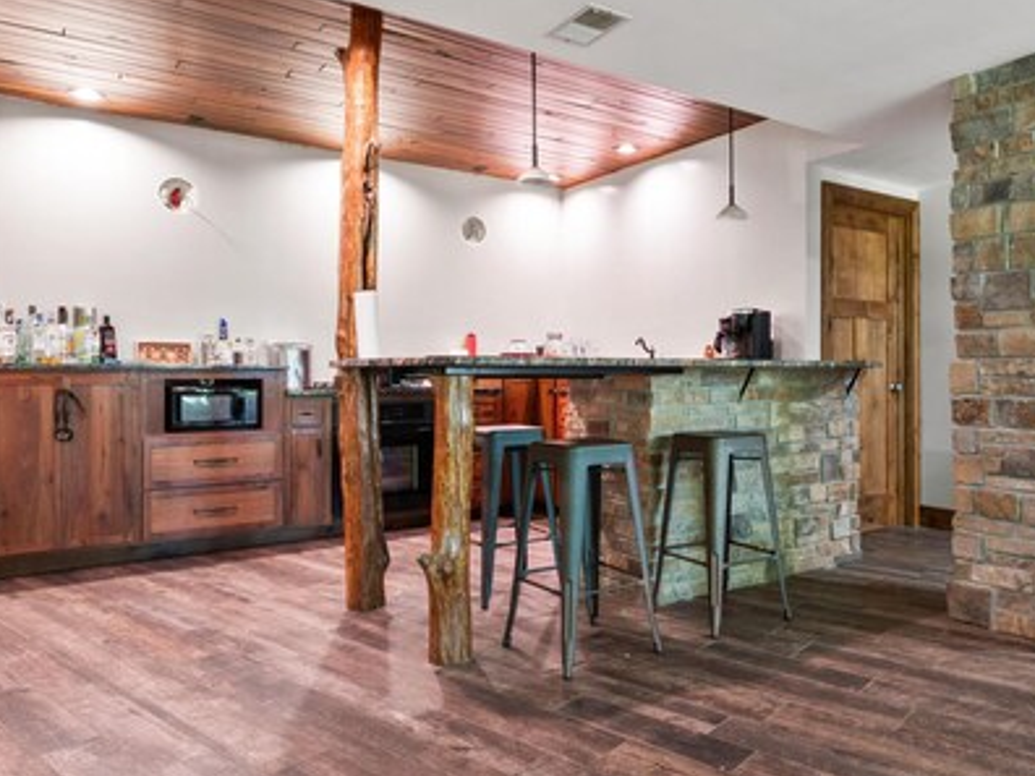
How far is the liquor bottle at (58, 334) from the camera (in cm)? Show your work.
Endpoints: (59, 305), (60, 364)
Real span ≈ 35.1 cm
Apparent span = √((60 − 59)² + (364 − 305)²) = 59 px
Focal length ≈ 790 px
Distance from the camera = focal length × real span / apparent span = 790 × 35.1 / 59 = 470.0 cm
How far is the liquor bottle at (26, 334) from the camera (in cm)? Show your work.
Endpoints: (29, 304), (32, 365)
Real span ≈ 34.2 cm
Apparent span = √((32 − 29)² + (365 − 304)²) = 61 px
Distance from the camera = focal length × real span / apparent span = 790 × 34.2 / 61 = 442.9 cm
